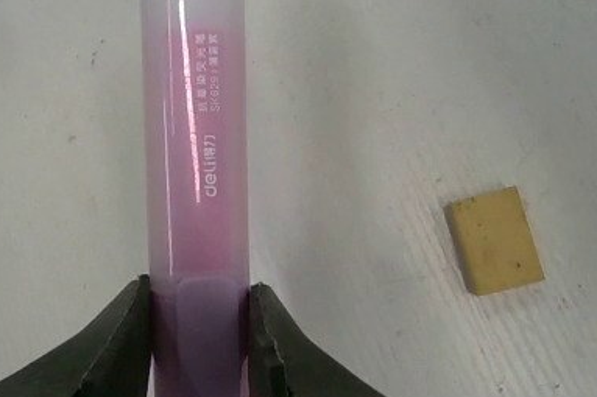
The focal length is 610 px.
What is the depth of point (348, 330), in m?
0.219
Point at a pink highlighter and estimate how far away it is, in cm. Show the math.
Location: (192, 128)
Opposite edges: (148, 200), (247, 198)
Apparent span = sqrt((247 - 148)**2 + (200 - 198)**2) = 99 px
Real span ~ 2.3 cm
Depth = focal length * real span / apparent span = 610 * 2.3 / 99 = 14.2 cm
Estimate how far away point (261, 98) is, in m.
0.231
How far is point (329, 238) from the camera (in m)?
0.222
